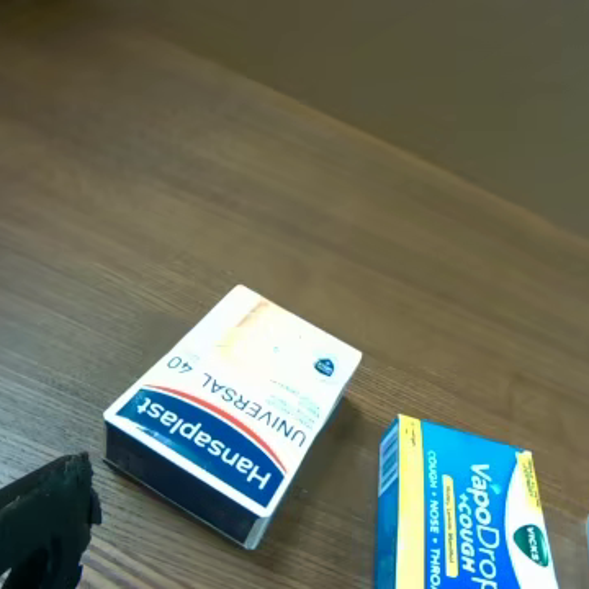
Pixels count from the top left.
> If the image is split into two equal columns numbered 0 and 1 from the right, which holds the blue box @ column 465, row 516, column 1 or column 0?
column 0
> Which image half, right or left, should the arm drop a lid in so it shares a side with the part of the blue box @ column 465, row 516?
right
